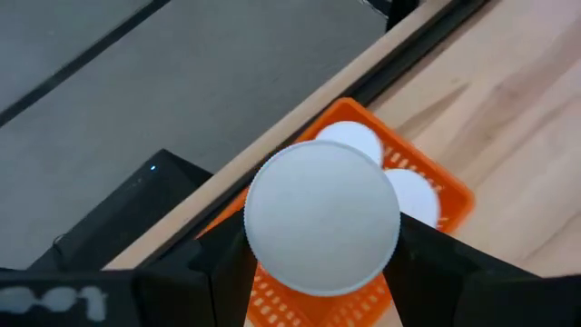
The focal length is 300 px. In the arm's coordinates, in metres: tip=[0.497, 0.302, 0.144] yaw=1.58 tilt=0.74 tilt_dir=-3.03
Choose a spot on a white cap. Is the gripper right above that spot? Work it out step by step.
White cap: at (323, 218)
Going straight down, the gripper lands at: (319, 217)
Error right in the picture ≈ 0.001 m
Error up in the picture ≈ -0.006 m
Picture right, in the arm's axes = (cos(yaw), sin(yaw)) = (cos(1.58), sin(1.58)) = (-0.009, 1.000)
Picture up, in the arm's axes = (-sin(yaw), cos(yaw)) = (-1.000, -0.009)
Move = error right × picture right + error up × picture up = 0.001 × (-0.009, 1.000) + (-0.006) × (-1.000, -0.009) = (0.006, 0.001) m
Goal = tip + move = (0.497, 0.302) + (0.006, 0.001) = (0.503, 0.303) m
Distance to move = √(0.006² + 0.001²) = 0.006 m
Lined up (within 0.02 m)? 0.006 < 0.02, so yes
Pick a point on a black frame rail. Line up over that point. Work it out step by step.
Black frame rail: at (364, 82)
Going straight down, the gripper lands at: (319, 217)
Error right in the picture ≈ 0.042 m
Error up in the picture ≈ 0.142 m
Picture right, in the arm's axes = (cos(yaw), sin(yaw)) = (cos(1.58), sin(1.58)) = (-0.009, 1.000)
Picture up, in the arm's axes = (-sin(yaw), cos(yaw)) = (-1.000, -0.009)
Move = error right × picture right + error up × picture up = 0.042 × (-0.009, 1.000) + 0.142 × (-1.000, -0.009) = (-0.142, 0.041) m
Goal = tip + move = (0.497, 0.302) + (-0.142, 0.041) = (0.355, 0.343) m
Distance to move = √((-0.142)² + 0.041²) = 0.148 m
Lined up before moving (within 0.02 m)? 0.148 ≥ 0.02, so no
